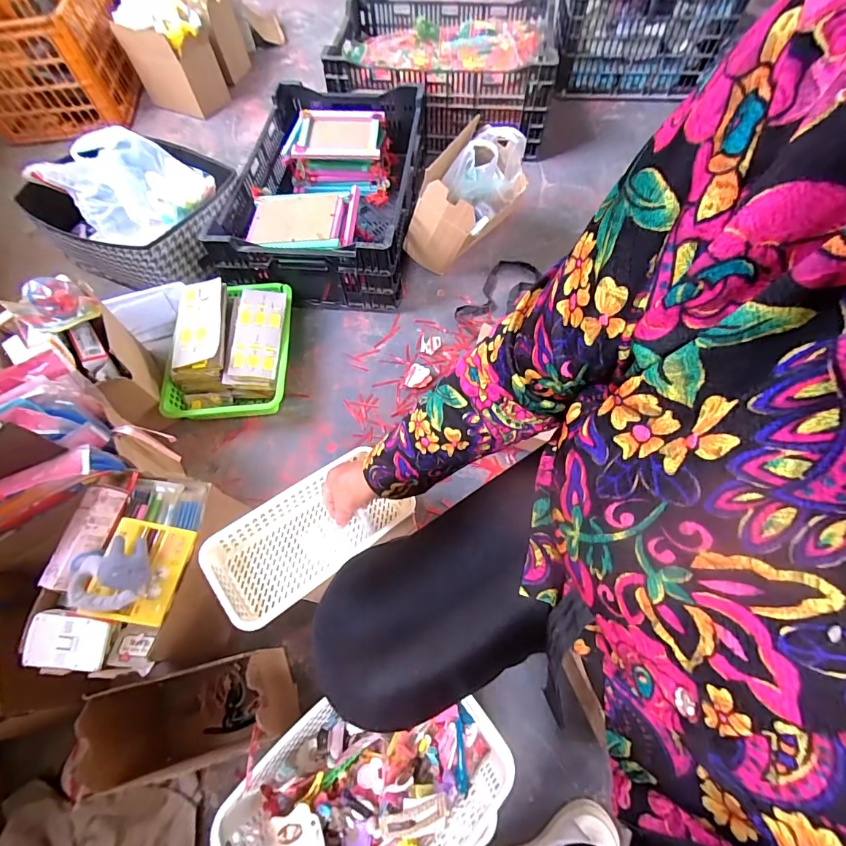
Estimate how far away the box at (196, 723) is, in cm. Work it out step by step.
Opposite edges: (63, 769), (299, 704)
Physical size ≈ 33.1 cm
Size in the image = √((299 − 63)² + (769 − 704)²) = 245 px
Focal length ≈ 420 px
Depth = focal length × physical size ÷ size in the image = 420 × 33.1 ÷ 245 = 56.7 cm
